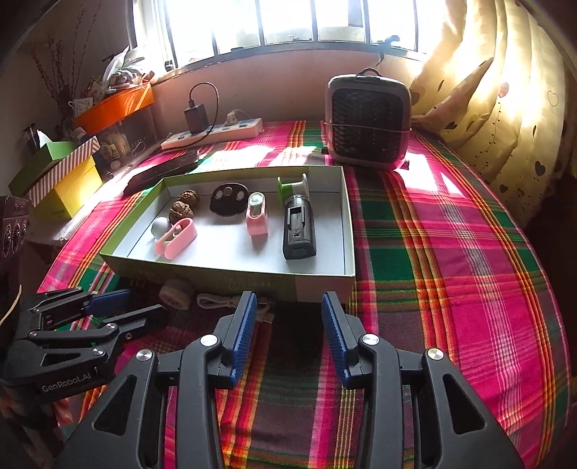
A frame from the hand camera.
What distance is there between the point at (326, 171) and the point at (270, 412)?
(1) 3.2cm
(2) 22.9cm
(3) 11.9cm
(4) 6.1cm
2

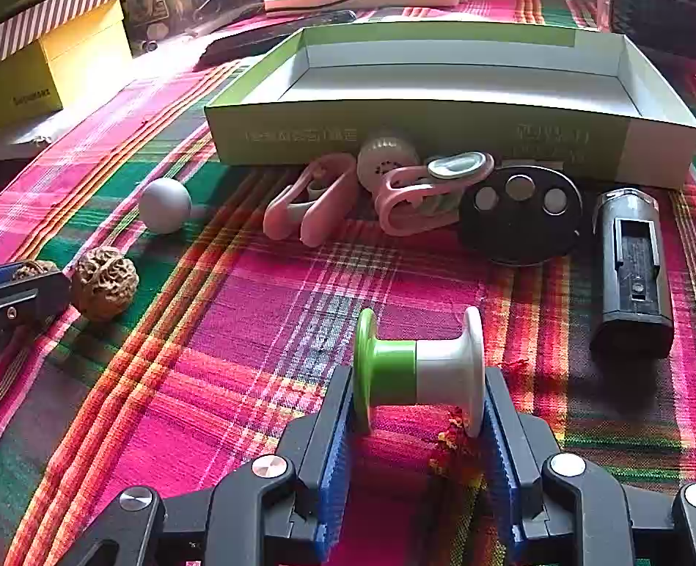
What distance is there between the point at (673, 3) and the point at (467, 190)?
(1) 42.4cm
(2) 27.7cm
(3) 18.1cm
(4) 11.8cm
2

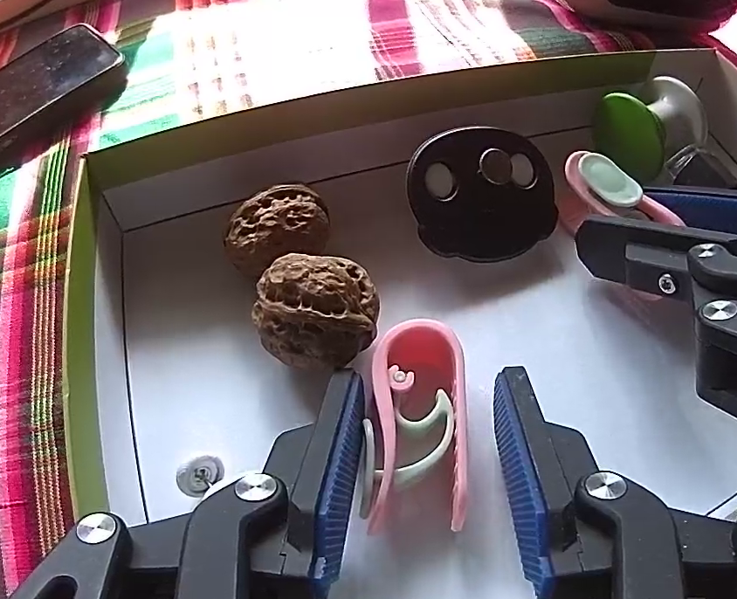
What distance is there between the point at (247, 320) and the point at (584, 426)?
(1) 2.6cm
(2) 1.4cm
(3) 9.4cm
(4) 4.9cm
3

